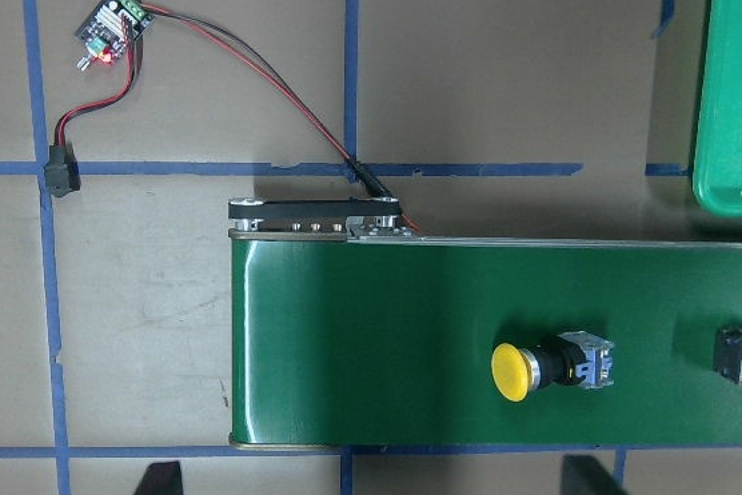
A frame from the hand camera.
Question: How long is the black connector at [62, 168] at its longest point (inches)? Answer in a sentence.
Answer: End to end, the black connector at [62, 168] spans about 1.5 inches.

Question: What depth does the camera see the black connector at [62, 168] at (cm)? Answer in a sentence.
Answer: The black connector at [62, 168] sits 46.5 centimetres from the camera.

